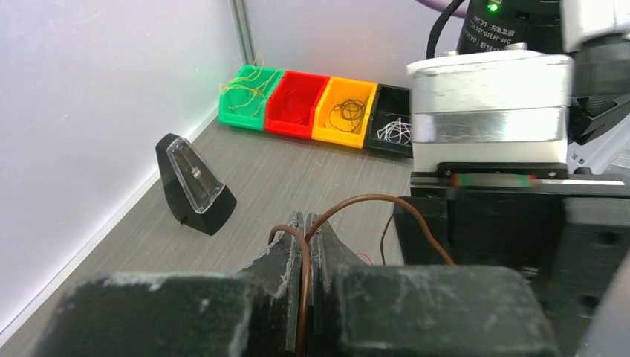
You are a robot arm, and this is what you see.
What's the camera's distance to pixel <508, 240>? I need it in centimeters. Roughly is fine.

Around 14 centimeters.

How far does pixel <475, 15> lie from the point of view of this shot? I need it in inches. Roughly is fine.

Around 7 inches.

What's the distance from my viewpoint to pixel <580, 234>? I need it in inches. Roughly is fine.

Around 5 inches.

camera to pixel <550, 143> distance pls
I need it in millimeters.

Around 128 millimeters.

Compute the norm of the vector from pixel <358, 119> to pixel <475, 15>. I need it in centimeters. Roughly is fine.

Around 65 centimeters.

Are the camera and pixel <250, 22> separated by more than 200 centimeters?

Nope.

